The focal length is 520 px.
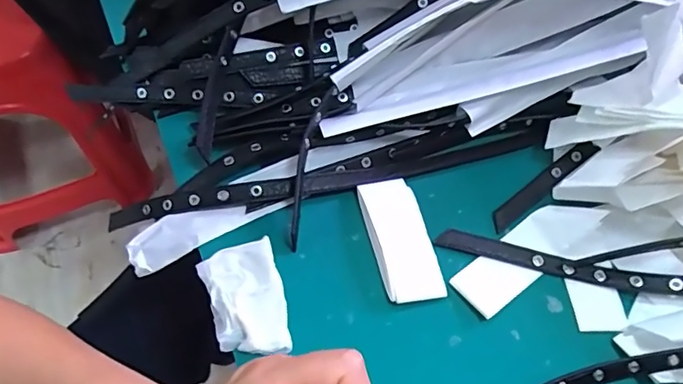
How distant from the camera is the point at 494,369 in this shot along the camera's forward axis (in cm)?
43.8

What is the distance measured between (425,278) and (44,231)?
1.141m

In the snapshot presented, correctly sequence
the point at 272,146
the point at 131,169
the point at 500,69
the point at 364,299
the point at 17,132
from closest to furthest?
the point at 364,299 < the point at 272,146 < the point at 500,69 < the point at 131,169 < the point at 17,132

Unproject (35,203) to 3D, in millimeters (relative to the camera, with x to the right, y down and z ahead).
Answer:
(-694, 26, 1184)

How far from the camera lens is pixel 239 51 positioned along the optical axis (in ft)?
1.784

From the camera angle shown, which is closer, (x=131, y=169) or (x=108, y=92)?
(x=108, y=92)

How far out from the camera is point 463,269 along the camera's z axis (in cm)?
47.6

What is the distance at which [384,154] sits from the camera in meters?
0.528

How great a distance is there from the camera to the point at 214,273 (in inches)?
17.98

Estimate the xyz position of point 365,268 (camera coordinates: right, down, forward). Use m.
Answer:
(0.022, 0.069, 0.473)

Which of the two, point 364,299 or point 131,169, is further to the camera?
point 131,169

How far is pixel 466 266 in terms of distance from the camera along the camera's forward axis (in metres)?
0.479

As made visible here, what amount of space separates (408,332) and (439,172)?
6.68 inches

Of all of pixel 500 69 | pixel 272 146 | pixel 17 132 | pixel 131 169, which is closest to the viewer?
pixel 272 146

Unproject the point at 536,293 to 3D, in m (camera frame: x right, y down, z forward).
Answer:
(0.177, 0.092, 0.474)

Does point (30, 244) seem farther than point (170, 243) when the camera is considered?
Yes

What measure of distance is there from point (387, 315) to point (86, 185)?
98.0 cm

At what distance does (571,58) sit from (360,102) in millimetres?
230

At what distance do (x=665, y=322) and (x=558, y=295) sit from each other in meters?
0.085

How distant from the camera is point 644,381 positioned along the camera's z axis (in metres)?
0.432

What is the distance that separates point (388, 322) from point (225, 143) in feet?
0.755

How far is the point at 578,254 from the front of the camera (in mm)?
488

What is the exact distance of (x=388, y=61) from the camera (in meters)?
0.522
